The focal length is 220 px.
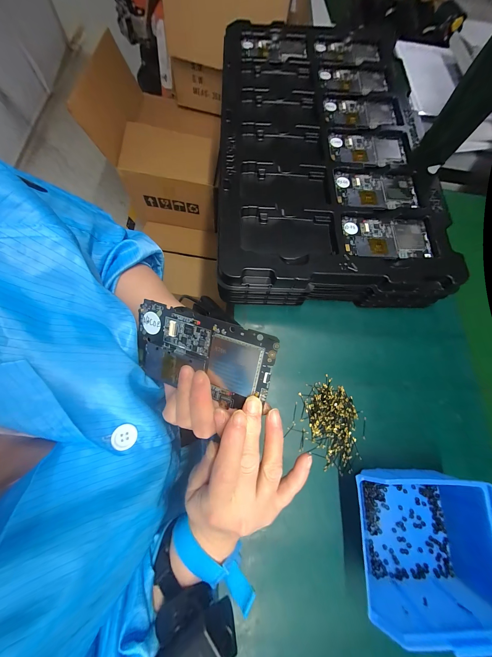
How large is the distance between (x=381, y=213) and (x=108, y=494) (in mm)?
454

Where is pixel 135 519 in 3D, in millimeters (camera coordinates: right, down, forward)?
(-88, 153, 179)

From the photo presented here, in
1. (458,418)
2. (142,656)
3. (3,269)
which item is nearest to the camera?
(3,269)

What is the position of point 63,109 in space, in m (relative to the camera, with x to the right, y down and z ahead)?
(-0.924, -1.110, 1.138)

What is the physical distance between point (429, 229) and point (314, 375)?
0.272 meters

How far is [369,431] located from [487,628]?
0.572ft

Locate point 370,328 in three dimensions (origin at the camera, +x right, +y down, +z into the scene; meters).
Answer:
(0.188, 0.000, 0.337)

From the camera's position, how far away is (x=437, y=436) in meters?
0.302

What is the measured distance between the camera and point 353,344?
0.331 metres

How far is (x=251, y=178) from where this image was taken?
346mm

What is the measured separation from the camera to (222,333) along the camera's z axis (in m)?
0.171

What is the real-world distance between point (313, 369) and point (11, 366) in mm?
300

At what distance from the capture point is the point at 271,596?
24.4 cm

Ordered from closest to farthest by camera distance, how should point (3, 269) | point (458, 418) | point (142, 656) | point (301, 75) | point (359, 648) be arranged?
point (3, 269)
point (142, 656)
point (359, 648)
point (458, 418)
point (301, 75)

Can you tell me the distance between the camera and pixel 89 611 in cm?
14.2

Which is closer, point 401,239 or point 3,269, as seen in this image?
point 3,269

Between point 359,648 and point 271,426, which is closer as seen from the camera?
point 271,426

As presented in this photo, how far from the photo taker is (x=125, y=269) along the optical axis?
0.824 ft

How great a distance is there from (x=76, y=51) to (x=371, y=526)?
7.346 ft

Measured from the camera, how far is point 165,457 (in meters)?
0.215

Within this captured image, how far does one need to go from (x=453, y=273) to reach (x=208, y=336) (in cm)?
33.6

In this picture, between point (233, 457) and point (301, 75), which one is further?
point (301, 75)

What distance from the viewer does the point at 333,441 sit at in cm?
28.9
